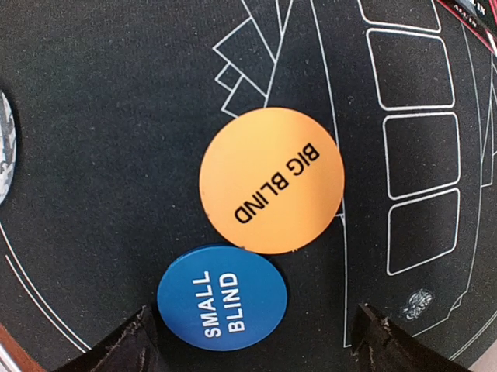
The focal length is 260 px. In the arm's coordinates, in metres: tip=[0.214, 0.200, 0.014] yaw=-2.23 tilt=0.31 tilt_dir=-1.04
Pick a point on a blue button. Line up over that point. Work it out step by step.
Blue button: pixel (221, 294)
Going straight down, the gripper lands at: (255, 322)
Gap right in the image ≈ -0.012 m
Gap up in the image ≈ 0.014 m
Image right, in the arm's axes = (cos(yaw), sin(yaw)) = (cos(-2.23), sin(-2.23)) = (-0.612, -0.790)
Image up, in the arm's axes = (-sin(yaw), cos(yaw)) = (0.790, -0.612)
Move = gap right × image right + gap up × image up = -0.012 × (-0.612, -0.790) + 0.014 × (0.790, -0.612) = (0.018, 0.001) m
Target = tip + move = (0.214, 0.200) + (0.018, 0.001) = (0.232, 0.201) m
Distance to move = √(0.018² + 0.001²) = 0.018 m
Already lined up (within 0.02 m)? 0.018 < 0.02, so yes
